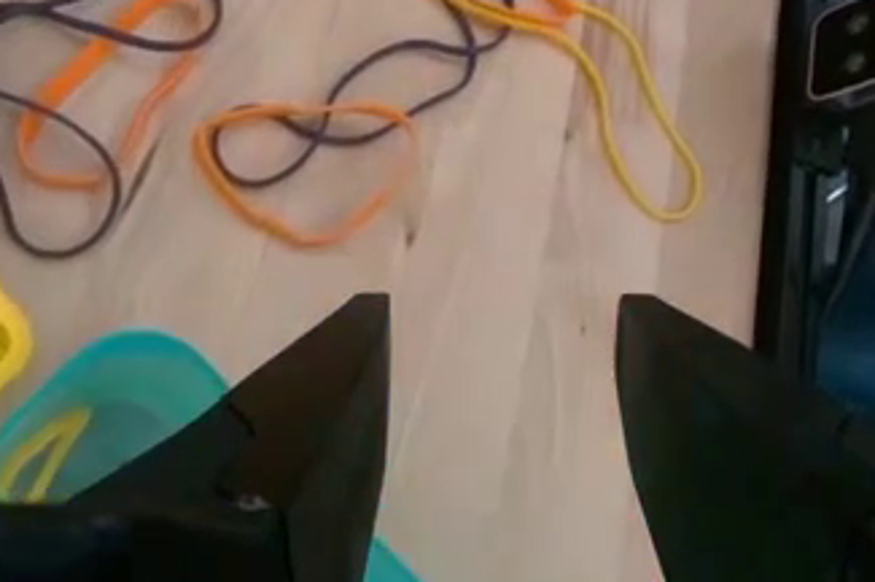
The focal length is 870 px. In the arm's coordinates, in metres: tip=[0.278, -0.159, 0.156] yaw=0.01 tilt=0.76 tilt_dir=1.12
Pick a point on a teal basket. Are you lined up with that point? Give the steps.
Teal basket: at (135, 386)
Going straight down, the gripper lands at: (214, 410)
Gap right in the image ≈ -0.025 m
Gap up in the image ≈ 0.003 m
Image right, in the arm's axes = (cos(yaw), sin(yaw)) = (cos(0.01), sin(0.01)) = (1.000, 0.010)
Image up, in the arm's axes = (-sin(yaw), cos(yaw)) = (-0.010, 1.000)
Move = gap right · image right + gap up · image up = -0.025 · (1.000, 0.010) + 0.003 · (-0.010, 1.000) = (-0.025, 0.003) m
Target = tip + move = (0.278, -0.159) + (-0.025, 0.003) = (0.253, -0.156) m
Distance to move = √((-0.025)² + 0.003²) = 0.025 m
Lined up (within 0.02 m)? 0.025 ≥ 0.02, so no
